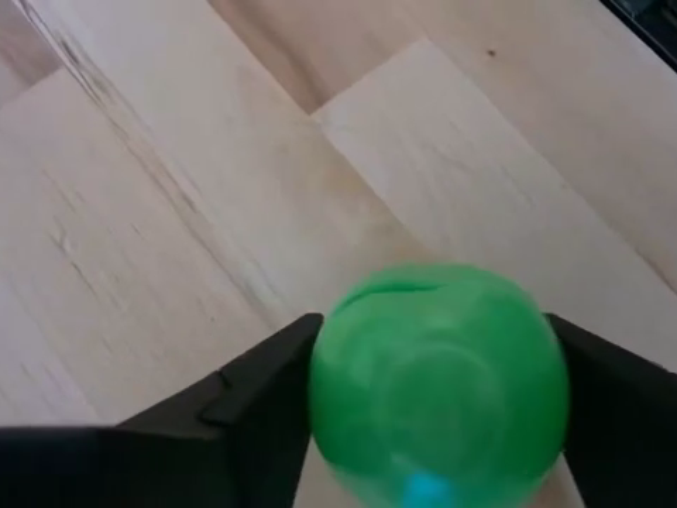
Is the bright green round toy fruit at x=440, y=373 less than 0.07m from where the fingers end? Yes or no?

yes

